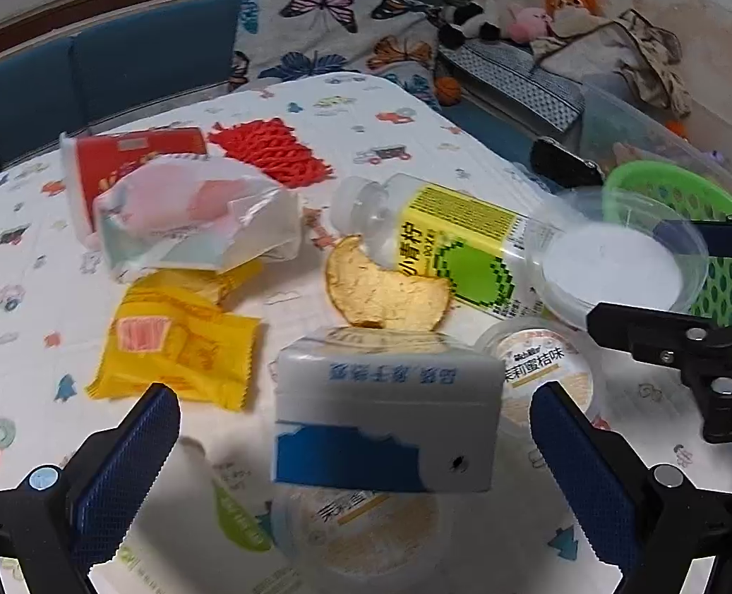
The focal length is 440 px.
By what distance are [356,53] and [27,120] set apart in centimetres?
95.7

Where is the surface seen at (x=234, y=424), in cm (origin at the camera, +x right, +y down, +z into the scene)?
(-6.7, 6.6, 21.0)

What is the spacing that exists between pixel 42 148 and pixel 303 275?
1.168m

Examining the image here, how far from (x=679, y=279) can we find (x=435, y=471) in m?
0.154

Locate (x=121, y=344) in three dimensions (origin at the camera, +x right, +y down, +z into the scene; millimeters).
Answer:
(-131, 28, 207)

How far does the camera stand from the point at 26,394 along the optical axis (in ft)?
0.679

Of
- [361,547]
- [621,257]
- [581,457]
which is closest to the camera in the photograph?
[581,457]

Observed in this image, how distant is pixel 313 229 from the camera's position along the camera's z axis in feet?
1.029

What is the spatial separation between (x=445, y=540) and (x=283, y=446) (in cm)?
8.3

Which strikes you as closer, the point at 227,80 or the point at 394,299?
the point at 394,299

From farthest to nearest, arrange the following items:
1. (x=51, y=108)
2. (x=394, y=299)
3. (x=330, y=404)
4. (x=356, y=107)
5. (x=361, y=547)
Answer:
1. (x=51, y=108)
2. (x=356, y=107)
3. (x=394, y=299)
4. (x=361, y=547)
5. (x=330, y=404)

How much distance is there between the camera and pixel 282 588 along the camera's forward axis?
12.1 centimetres

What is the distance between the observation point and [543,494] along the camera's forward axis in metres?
0.186

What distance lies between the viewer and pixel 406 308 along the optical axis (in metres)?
0.255

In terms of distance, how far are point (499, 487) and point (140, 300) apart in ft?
0.705

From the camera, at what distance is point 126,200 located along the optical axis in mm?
219

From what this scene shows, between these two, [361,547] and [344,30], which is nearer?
[361,547]

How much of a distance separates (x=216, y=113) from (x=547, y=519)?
499mm

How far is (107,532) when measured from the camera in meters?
0.066

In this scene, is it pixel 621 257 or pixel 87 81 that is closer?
pixel 621 257

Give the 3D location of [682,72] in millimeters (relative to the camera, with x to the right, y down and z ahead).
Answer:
(769, -515, 727)

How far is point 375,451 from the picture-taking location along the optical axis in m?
0.113

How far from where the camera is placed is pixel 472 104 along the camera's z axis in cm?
118.9
